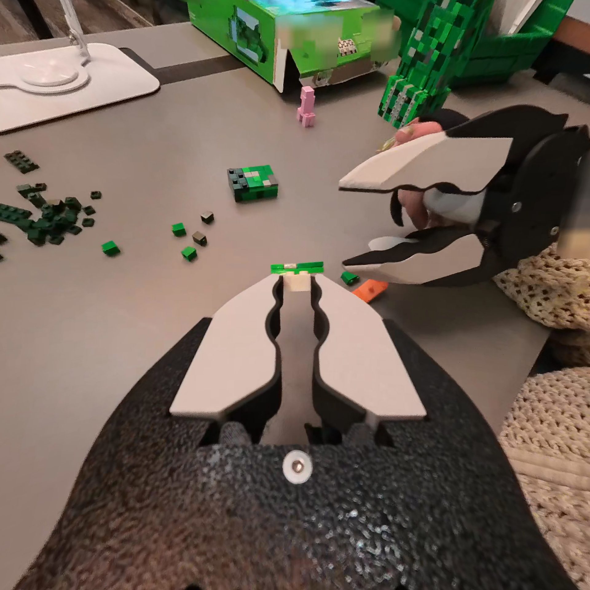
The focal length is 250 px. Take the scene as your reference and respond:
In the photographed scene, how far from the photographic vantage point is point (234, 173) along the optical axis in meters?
0.266

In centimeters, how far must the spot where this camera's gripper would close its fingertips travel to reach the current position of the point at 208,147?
26.3

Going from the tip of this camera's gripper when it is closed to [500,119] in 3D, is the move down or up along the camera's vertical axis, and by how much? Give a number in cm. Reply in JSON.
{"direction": "up", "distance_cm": 8.0}

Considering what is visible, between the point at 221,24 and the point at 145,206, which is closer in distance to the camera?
the point at 145,206

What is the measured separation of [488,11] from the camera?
0.369 metres

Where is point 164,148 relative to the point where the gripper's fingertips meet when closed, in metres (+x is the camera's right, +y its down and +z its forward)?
(-0.157, -0.165, 0.152)

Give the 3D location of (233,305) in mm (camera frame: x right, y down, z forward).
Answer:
(-26, 4, 102)

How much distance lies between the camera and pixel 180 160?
28.9 cm

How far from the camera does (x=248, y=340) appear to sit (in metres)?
0.085

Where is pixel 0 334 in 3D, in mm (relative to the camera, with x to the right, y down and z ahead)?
(-211, 28, 178)

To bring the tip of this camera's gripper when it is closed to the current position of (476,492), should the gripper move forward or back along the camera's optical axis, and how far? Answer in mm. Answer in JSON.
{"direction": "back", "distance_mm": 94}

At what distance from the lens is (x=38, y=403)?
16.1 centimetres

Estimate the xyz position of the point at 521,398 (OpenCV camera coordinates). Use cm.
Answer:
(19.6, 9.0, 21.4)

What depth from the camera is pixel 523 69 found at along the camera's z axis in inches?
19.15

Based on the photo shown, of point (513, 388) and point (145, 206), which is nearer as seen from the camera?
point (513, 388)

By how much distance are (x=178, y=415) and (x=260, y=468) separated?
26 millimetres

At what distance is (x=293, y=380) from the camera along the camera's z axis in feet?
0.619

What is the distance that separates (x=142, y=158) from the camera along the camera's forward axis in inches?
11.15

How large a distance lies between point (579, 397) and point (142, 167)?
1.466 feet

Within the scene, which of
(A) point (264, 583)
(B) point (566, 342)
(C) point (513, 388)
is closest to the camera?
(A) point (264, 583)

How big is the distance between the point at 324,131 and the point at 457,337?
0.320 metres

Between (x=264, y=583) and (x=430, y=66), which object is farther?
(x=430, y=66)

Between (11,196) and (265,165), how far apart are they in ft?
0.808

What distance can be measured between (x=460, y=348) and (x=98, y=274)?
12.56 inches

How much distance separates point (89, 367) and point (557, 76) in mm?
1003

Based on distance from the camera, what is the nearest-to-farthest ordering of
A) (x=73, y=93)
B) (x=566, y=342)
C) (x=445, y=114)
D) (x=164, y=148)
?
(x=445, y=114)
(x=566, y=342)
(x=164, y=148)
(x=73, y=93)

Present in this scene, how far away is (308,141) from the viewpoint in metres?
0.339
